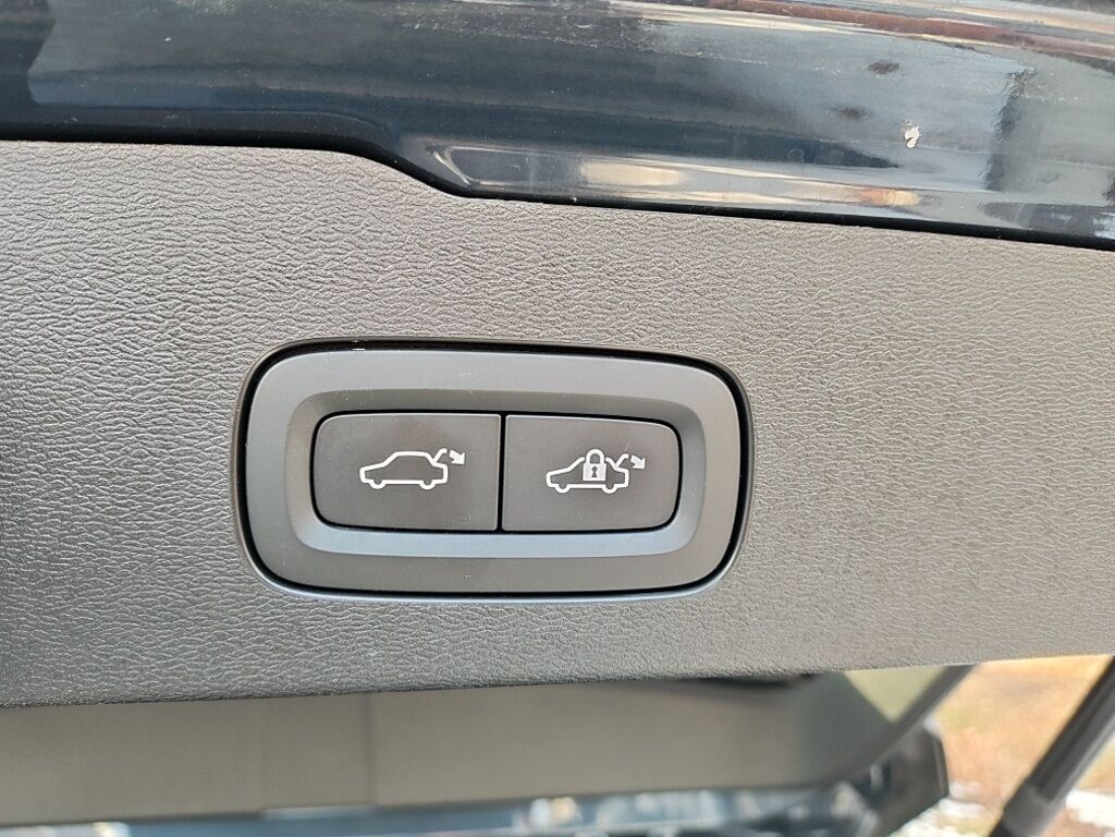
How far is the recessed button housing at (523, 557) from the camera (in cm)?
15.1
